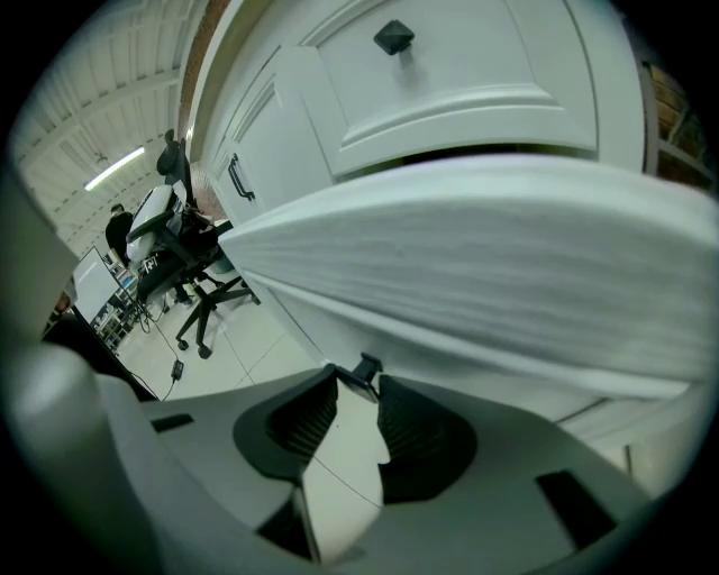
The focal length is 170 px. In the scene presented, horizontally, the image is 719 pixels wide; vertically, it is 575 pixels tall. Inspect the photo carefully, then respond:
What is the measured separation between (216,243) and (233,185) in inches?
20.91

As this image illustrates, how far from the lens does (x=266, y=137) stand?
0.22 m

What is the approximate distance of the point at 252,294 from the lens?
0.86 meters

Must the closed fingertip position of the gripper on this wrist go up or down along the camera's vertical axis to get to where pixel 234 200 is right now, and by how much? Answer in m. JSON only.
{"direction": "up", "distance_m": 0.327}

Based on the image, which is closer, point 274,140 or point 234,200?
point 274,140

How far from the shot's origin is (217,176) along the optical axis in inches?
16.33

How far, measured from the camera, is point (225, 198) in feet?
1.57

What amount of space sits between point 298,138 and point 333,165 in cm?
7.6

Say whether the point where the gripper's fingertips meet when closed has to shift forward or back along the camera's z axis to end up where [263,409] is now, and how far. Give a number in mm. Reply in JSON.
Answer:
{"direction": "back", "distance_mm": 56}

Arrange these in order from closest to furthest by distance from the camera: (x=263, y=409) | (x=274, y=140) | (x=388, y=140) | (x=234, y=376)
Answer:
(x=263, y=409), (x=388, y=140), (x=274, y=140), (x=234, y=376)

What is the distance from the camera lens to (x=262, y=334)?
0.67 metres

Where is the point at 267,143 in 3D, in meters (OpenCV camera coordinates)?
(-0.160, -0.249, 0.226)

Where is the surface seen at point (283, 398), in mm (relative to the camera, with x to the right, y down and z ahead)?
(-32, 48, 61)

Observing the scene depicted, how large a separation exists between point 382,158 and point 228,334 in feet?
3.27

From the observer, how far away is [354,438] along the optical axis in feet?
0.97

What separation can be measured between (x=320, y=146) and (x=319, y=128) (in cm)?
2.4

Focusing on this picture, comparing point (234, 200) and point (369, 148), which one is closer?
point (369, 148)

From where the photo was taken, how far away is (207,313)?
77.0 cm

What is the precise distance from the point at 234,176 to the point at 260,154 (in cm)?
13.6

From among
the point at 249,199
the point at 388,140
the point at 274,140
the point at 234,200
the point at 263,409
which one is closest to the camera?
the point at 263,409

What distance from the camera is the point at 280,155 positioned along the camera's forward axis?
9.14 inches

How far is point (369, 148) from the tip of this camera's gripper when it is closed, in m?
0.21

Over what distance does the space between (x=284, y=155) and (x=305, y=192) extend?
0.07m

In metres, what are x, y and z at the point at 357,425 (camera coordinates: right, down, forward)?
(-0.003, 0.314, 0.317)

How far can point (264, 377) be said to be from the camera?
49.1 centimetres

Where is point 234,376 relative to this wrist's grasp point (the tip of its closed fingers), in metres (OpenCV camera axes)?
(-0.474, 0.303, 0.415)

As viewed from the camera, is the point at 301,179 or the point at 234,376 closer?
the point at 301,179
